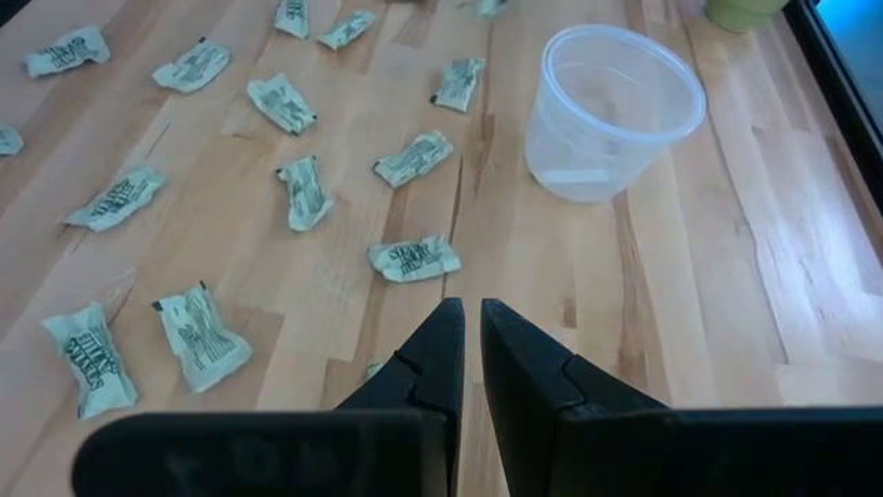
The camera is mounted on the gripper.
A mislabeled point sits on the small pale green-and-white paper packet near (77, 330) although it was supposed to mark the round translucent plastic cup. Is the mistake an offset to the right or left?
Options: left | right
left
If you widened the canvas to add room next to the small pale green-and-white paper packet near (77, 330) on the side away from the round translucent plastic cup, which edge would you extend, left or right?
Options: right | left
left
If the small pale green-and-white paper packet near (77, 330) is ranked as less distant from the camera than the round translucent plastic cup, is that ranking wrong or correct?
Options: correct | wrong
correct
